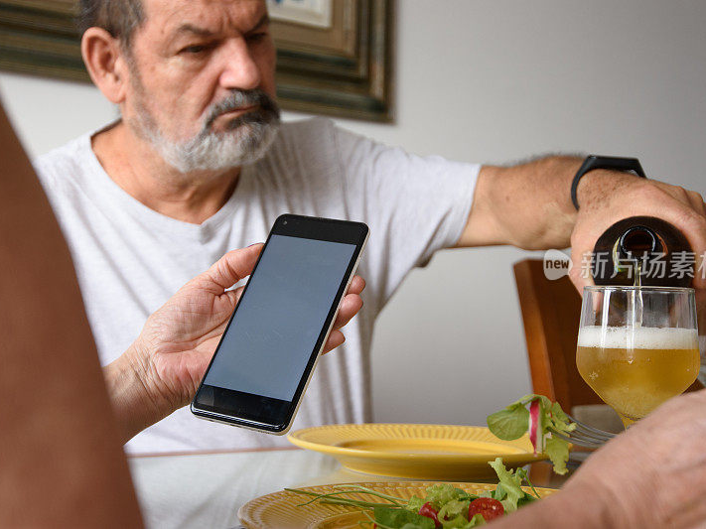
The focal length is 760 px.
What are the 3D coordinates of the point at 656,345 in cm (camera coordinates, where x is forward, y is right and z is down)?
(67, 27, 7)

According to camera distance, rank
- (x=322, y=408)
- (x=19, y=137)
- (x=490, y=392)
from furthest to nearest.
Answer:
(x=490, y=392), (x=322, y=408), (x=19, y=137)

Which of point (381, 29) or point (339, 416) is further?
point (381, 29)

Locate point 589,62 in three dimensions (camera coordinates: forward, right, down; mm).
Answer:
(2539, 796, -682)

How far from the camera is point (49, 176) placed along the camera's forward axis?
1.34 m

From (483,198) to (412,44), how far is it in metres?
0.89

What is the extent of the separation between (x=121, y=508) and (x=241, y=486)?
1.51 ft

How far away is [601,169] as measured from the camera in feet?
3.58

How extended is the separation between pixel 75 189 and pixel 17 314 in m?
1.21

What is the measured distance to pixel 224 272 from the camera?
823 millimetres

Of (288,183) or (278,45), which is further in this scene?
(278,45)

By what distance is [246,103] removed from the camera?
4.30 ft

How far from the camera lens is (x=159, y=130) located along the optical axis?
132 centimetres

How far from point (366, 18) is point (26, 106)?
2.96ft

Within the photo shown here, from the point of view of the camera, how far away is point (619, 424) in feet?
3.52

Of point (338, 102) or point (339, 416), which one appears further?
point (338, 102)

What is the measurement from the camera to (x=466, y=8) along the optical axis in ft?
7.42

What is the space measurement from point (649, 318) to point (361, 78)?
149cm

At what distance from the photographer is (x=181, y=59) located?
1.29 meters

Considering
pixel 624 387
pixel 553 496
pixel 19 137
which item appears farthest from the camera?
pixel 624 387

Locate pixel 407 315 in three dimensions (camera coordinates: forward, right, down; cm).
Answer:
(212, 15, 14)

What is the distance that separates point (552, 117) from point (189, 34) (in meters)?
1.50

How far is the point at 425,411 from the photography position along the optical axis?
2151mm
